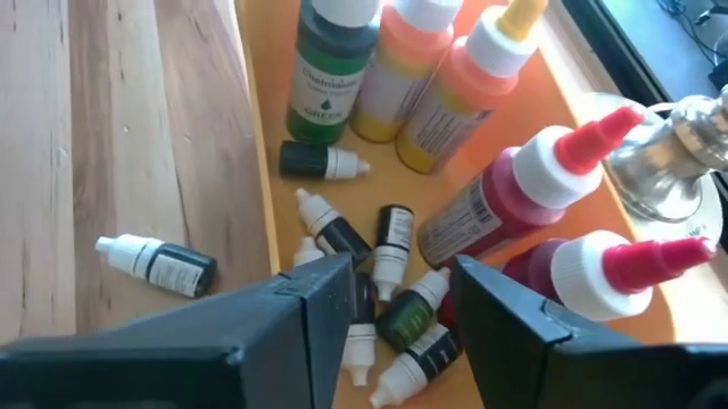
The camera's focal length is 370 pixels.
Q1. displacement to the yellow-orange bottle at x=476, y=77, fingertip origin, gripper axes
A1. 3.6 cm to the right, 5.2 cm up, 7.8 cm forward.

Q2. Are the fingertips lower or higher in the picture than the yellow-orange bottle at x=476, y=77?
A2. Lower.

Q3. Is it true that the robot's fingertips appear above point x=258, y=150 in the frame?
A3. No.

